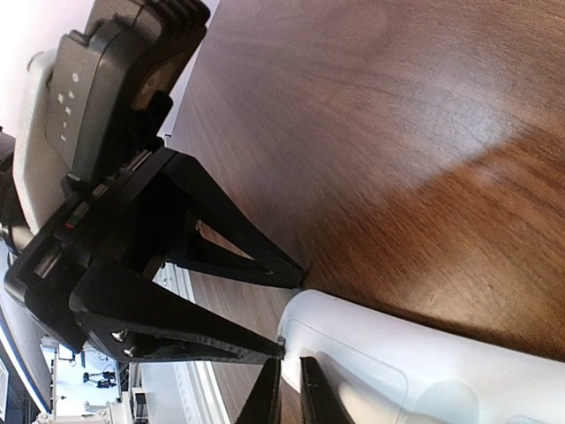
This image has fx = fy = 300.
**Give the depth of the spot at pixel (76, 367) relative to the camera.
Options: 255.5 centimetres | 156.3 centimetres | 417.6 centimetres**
255.5 centimetres

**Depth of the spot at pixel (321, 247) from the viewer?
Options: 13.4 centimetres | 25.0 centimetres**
13.4 centimetres

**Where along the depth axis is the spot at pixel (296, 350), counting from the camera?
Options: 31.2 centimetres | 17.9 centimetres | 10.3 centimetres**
10.3 centimetres

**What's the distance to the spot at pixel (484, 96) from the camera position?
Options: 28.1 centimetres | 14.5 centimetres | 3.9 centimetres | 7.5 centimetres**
7.5 centimetres

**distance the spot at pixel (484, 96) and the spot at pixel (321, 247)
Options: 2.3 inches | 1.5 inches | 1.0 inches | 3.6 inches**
3.6 inches

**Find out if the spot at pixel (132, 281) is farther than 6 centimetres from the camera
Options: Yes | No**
Yes

